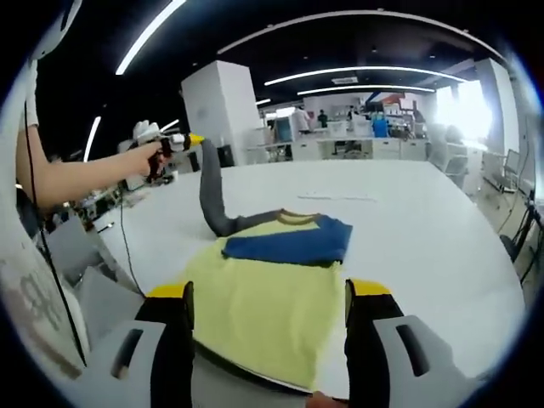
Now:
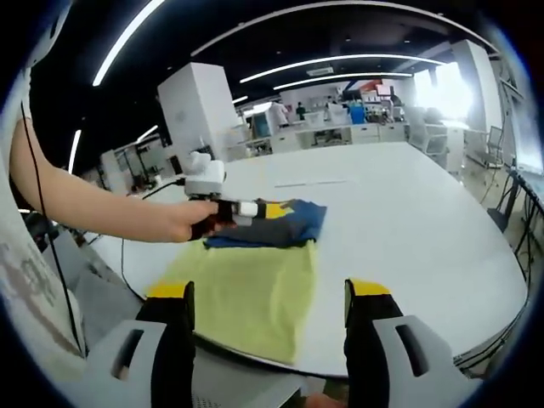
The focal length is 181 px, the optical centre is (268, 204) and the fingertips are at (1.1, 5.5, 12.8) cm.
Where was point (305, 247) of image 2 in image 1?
[330, 268]
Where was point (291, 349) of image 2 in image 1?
[311, 374]
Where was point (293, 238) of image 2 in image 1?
[317, 257]
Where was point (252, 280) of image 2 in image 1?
[272, 297]
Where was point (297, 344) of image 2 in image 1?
[318, 369]
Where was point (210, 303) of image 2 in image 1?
[226, 319]
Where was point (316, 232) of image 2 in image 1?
[342, 253]
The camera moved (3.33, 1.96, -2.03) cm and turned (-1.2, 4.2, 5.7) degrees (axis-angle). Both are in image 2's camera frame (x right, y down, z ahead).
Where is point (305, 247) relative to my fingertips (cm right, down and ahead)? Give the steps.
In image 1: (330, 268)
Lens distortion: too large to triangulate
Depth: about 35.6 cm
Right of the camera: about 7.6 cm
Down from the camera: about 8.8 cm
From the fingertips = (right, down, depth) - fingertips = (7.6, 8.8, 35.6) - (1.1, 5.5, 12.8) = (6.5, 3.3, 22.8) cm
Between the fingers? no
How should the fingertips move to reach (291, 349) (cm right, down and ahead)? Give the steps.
In image 1: (311, 374)
Lens distortion: too large to triangulate
Depth: about 17.9 cm
Right of the camera: about 3.0 cm
Down from the camera: about 19.1 cm
From the fingertips = (right, down, depth) - fingertips = (3.0, 19.1, 17.9) - (1.1, 5.5, 12.8) = (1.9, 13.6, 5.1) cm
Between the fingers? no
